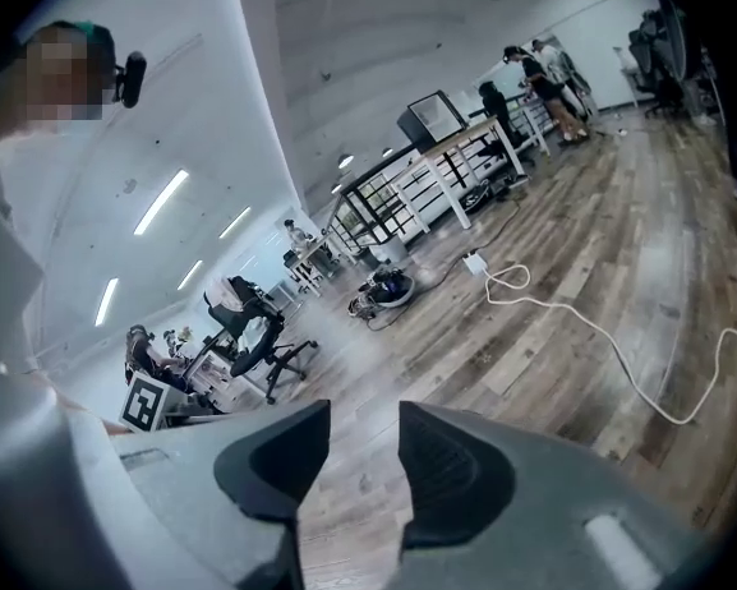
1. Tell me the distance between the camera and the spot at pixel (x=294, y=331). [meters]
2.80 m.
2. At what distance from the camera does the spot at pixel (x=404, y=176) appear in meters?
1.85 m.
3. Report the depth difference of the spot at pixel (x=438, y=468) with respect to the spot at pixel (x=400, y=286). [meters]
-1.45 m.
